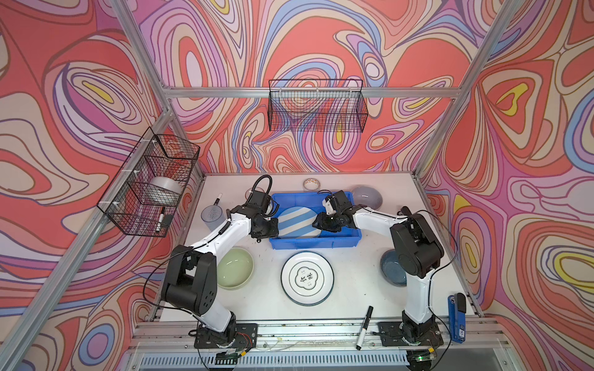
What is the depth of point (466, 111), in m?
0.938
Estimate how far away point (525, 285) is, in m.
0.673
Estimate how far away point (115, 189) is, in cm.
66.9
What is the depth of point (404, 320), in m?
0.693
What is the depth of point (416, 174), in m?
1.282
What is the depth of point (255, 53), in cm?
84.5
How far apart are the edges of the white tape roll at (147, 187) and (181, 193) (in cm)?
9.9
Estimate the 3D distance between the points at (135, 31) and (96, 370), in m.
1.033
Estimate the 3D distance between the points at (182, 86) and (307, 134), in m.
0.569
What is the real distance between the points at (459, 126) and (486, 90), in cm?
17.3
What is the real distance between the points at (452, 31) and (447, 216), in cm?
72.8
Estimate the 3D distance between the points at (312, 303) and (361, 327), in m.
0.183
